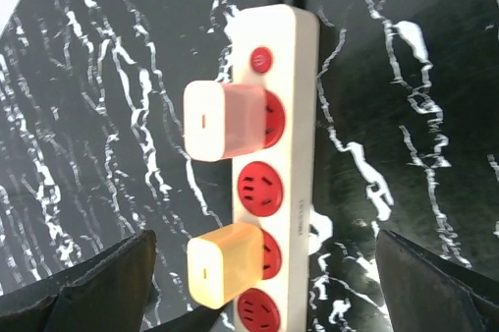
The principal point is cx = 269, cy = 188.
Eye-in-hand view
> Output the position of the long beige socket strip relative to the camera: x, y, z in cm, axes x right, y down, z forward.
(0.7, -9.2, 21.8)
